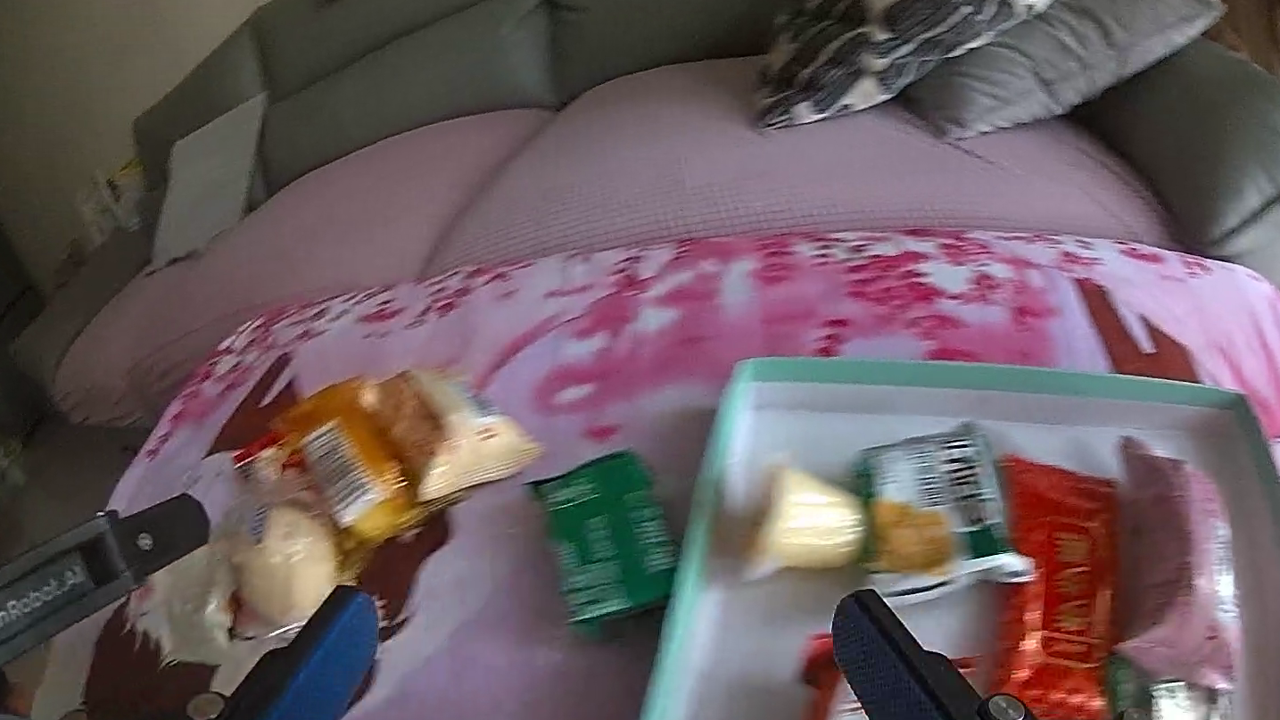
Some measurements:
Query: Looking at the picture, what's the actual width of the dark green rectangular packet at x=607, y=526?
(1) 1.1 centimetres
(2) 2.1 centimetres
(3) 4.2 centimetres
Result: (3)
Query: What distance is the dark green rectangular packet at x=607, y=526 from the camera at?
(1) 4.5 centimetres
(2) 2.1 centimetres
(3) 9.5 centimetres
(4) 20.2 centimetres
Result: (4)
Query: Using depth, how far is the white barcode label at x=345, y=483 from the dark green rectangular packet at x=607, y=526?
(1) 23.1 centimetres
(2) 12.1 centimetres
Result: (2)
